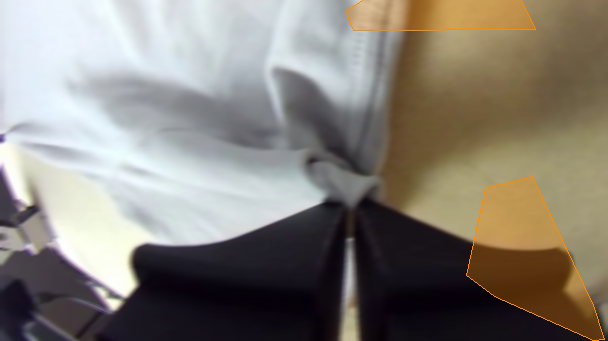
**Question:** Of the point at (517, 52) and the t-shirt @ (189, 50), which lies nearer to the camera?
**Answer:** the point at (517, 52)

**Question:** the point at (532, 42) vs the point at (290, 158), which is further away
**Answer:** The farther one is the point at (290, 158).

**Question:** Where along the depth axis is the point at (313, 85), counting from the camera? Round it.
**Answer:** 11 cm from the camera.

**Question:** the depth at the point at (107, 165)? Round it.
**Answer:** Roughly 19 cm from the viewpoint.

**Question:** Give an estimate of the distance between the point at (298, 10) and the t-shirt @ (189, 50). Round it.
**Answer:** Close to 6 cm.

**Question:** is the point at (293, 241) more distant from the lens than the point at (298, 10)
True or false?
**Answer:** False

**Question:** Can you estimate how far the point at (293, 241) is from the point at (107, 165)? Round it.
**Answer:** About 19 cm apart.

